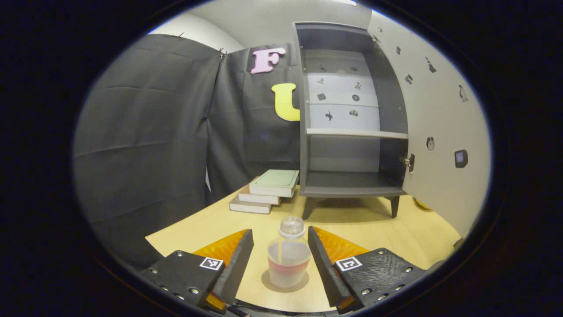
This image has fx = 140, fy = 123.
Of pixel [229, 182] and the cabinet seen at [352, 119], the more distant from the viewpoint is pixel [229, 182].
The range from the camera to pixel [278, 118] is 90 cm.
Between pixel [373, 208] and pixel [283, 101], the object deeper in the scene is pixel [283, 101].
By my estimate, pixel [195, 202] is 85 cm from the camera.
